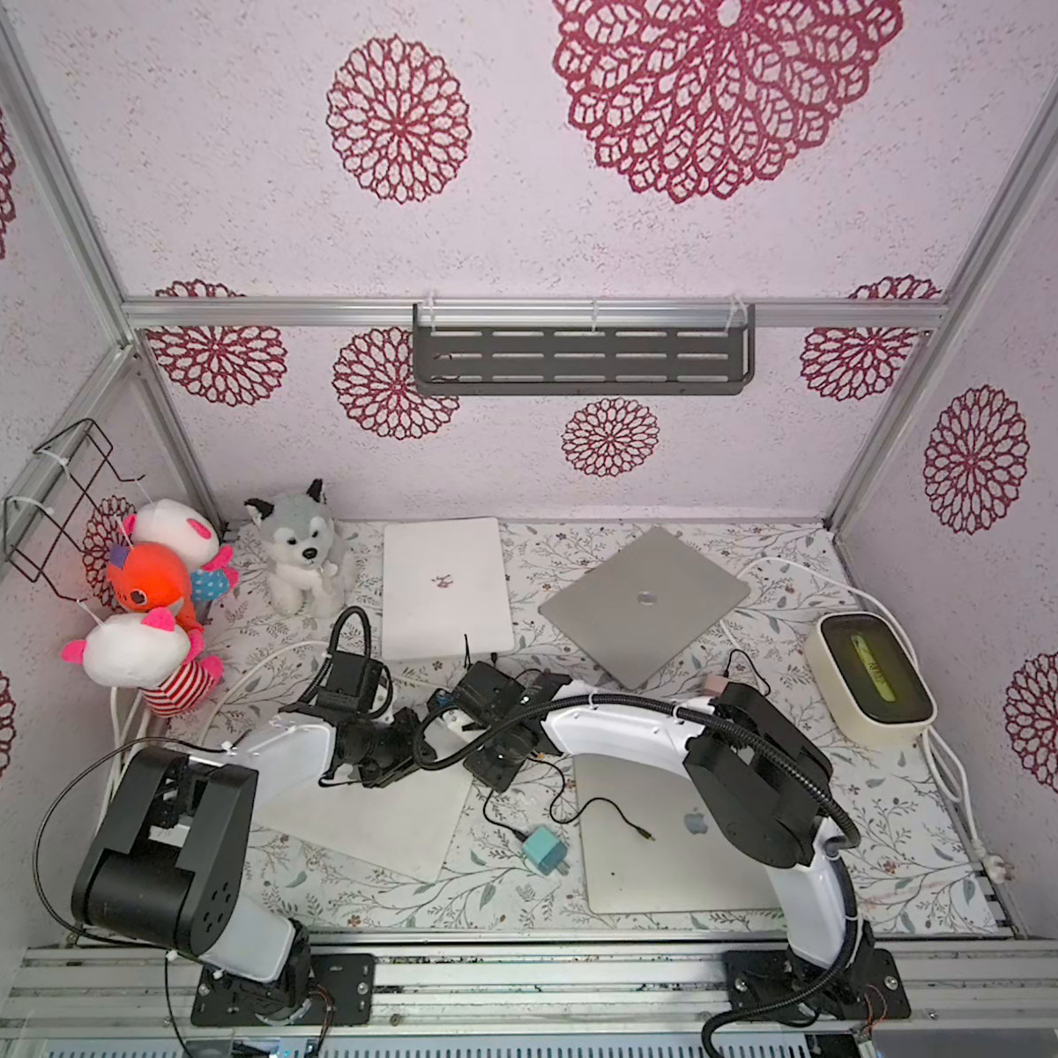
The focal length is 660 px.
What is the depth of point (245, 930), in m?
0.57
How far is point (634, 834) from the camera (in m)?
0.86
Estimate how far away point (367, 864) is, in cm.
84.0
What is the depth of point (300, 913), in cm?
81.2
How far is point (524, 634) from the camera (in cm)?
108.2
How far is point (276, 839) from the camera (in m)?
0.87
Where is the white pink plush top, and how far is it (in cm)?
(175, 524), 95.2 cm
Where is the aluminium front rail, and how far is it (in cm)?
(427, 990), 76.9 cm
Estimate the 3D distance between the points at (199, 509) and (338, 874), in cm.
71.5
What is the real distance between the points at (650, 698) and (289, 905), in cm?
54.0
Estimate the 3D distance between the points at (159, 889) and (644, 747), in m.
0.39
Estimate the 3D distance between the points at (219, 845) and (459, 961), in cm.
45.0
